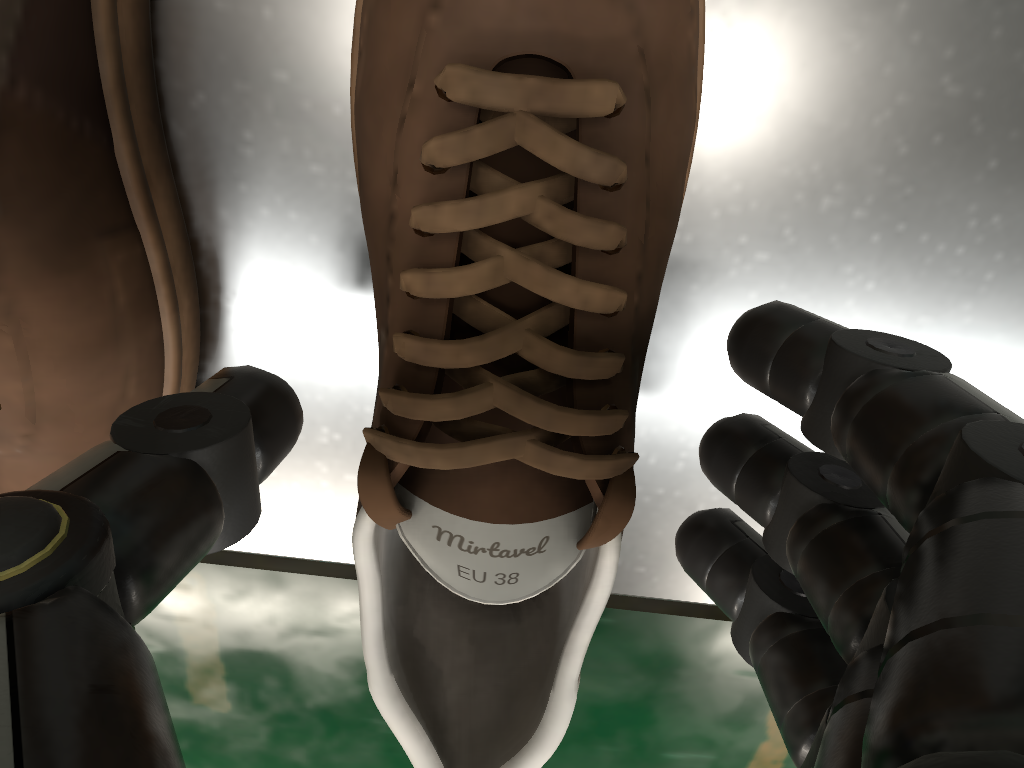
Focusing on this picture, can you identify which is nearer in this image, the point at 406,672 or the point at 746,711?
the point at 406,672

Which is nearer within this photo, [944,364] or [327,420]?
[944,364]

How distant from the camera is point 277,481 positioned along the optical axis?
0.240 metres

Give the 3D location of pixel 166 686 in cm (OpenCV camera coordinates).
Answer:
(-17.0, 14.9, 30.2)

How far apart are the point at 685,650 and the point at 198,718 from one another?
246 mm

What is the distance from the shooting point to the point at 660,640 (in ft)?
0.943

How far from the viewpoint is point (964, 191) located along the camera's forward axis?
192 mm

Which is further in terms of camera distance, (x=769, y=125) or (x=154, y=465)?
(x=769, y=125)

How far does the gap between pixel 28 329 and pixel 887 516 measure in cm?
20.0

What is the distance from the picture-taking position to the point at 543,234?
0.452ft

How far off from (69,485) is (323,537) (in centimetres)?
15.7

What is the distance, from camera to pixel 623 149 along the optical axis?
0.131 m

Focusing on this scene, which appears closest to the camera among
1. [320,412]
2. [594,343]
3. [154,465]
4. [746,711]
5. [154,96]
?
[154,465]

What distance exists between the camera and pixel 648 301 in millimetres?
146

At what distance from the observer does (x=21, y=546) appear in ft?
0.278

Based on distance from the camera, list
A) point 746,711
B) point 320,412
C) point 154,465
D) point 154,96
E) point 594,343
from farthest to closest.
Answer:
point 746,711 → point 320,412 → point 154,96 → point 594,343 → point 154,465

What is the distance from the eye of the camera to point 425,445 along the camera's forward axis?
130mm

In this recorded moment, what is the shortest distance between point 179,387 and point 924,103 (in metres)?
0.248

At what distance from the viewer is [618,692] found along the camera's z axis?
30.3 centimetres

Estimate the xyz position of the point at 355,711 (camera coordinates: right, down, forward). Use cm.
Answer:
(-7.9, 16.5, 30.9)

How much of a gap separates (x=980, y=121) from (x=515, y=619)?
0.222 m

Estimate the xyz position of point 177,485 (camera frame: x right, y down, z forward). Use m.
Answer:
(-0.061, 0.018, 0.111)

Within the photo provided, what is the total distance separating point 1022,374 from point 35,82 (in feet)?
1.002
